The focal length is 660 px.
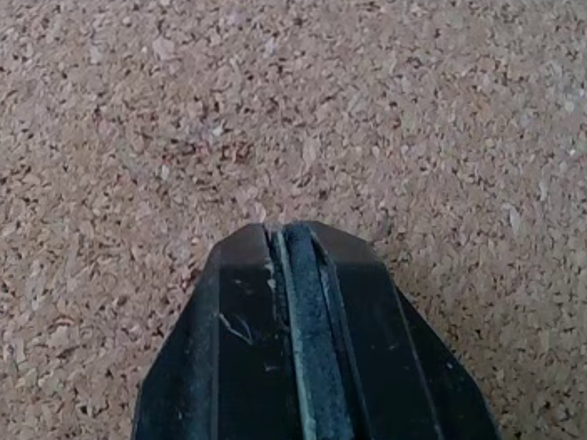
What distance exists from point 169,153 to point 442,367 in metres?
0.06

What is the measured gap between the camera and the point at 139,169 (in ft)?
0.36

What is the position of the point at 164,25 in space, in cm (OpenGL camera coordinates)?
(-2.4, 3.6, -11.8)

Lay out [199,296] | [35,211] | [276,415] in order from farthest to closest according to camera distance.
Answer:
[35,211] → [199,296] → [276,415]

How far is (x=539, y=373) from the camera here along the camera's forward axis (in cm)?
10.6

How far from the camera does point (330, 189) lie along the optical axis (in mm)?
112

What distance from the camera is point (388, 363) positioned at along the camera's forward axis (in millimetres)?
67

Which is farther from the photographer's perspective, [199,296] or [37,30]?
[37,30]

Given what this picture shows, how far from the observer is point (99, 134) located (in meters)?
0.11

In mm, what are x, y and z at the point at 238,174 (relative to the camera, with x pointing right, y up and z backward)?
(-9, 8, -111)

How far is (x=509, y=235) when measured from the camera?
11.3 centimetres

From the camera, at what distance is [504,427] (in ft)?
0.34

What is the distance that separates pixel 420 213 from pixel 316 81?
0.097 feet

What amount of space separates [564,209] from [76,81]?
87 millimetres

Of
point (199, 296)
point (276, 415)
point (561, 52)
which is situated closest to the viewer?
point (276, 415)

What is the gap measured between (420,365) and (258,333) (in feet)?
0.05

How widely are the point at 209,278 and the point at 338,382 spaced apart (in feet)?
0.08

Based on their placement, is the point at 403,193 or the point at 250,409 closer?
the point at 250,409

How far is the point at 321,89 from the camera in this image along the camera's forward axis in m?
0.12

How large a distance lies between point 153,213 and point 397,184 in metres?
0.04

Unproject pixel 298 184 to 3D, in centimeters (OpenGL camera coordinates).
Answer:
(0.1, 0.6, -11.1)

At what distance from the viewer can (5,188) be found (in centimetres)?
10.5
